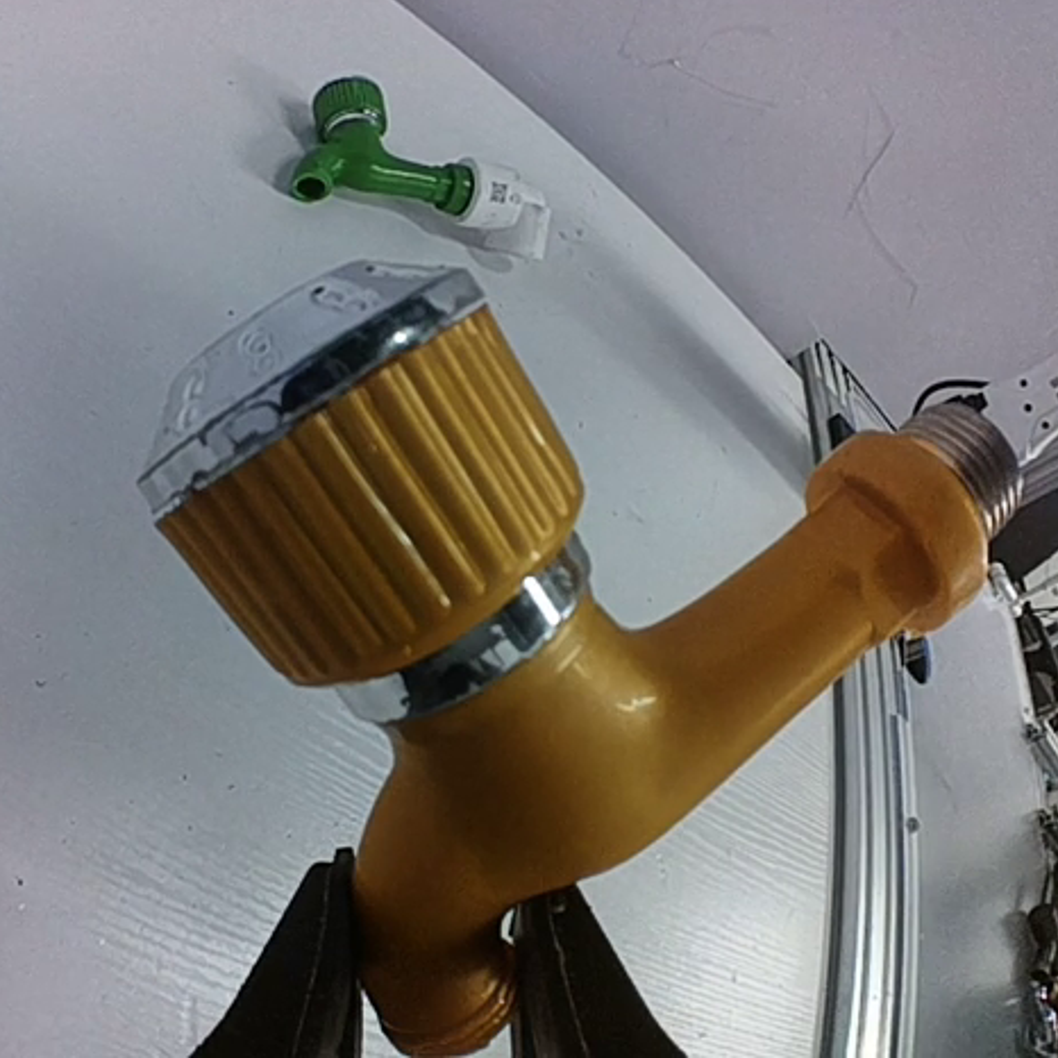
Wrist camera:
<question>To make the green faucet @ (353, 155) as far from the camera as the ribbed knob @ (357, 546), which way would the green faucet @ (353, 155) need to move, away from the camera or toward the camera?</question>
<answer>toward the camera</answer>
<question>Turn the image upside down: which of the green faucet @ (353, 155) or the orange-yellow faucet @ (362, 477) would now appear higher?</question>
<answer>the orange-yellow faucet</answer>
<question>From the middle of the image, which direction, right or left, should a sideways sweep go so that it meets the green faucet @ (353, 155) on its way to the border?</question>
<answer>left</answer>
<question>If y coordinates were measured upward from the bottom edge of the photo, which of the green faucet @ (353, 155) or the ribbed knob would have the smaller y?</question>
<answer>the ribbed knob</answer>
